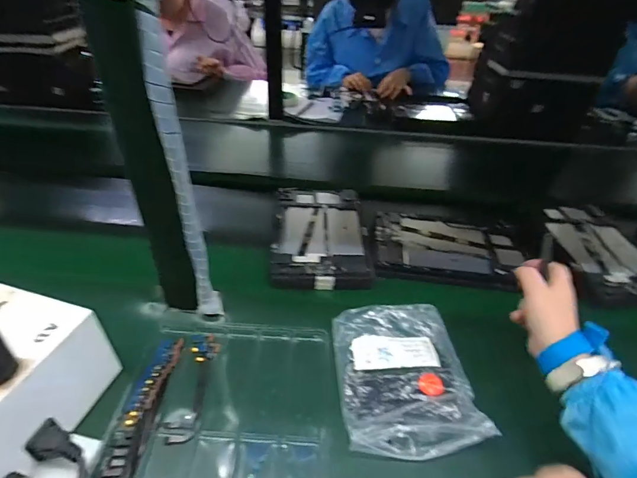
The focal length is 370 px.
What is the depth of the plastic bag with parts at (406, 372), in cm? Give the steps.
Endpoints: (344, 427), (498, 428)
Physical size ≈ 17.6 cm
Apparent size = √((498 - 344)² + (428 - 427)²) = 154 px
Distance = focal length · physical size / apparent size = 370 · 17.6 / 154 = 42.3 cm
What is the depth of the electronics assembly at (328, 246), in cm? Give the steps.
Endpoints: (269, 267), (372, 267)
Physical size ≈ 17.7 cm
Apparent size = 372 - 269 = 103 px
Distance = focal length · physical size / apparent size = 370 · 17.7 / 103 = 63.6 cm
